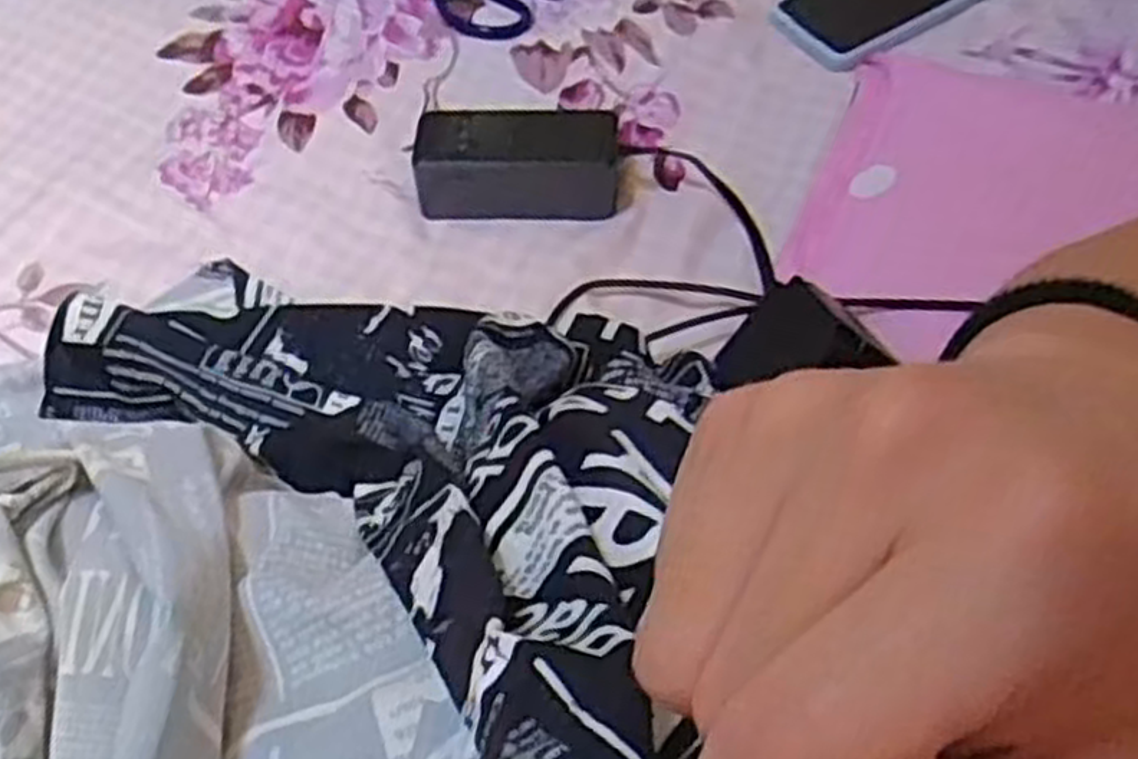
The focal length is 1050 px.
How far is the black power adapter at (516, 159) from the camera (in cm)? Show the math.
Opposite edges: (411, 164), (622, 164)
Actual size ≈ 13.8 cm
Size in the image = 622 − 411 = 211 px
Distance = focal length × actual size ÷ size in the image = 1050 × 13.8 ÷ 211 = 68.7 cm
